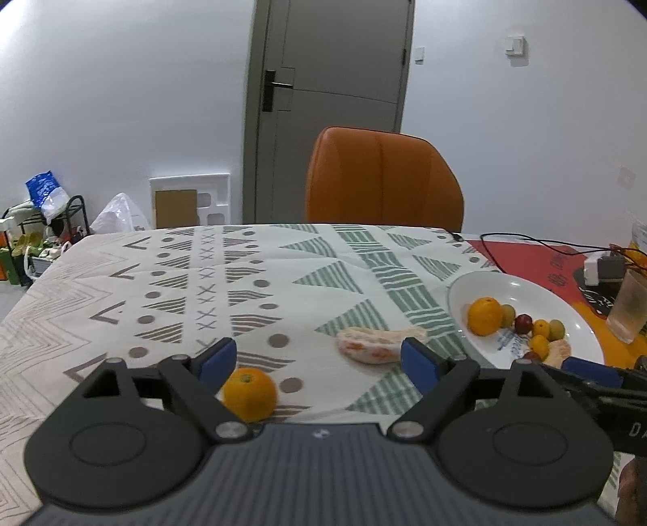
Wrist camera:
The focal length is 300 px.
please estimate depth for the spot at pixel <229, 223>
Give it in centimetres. 165.6 cm.
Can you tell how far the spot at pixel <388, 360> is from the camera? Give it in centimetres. 24.7 cm.
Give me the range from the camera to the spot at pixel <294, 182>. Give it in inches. 65.4 in.
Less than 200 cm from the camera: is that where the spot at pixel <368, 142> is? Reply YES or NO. YES.
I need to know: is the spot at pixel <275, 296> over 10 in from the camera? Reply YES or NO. YES.
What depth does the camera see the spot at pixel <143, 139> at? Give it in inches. 51.8 in.
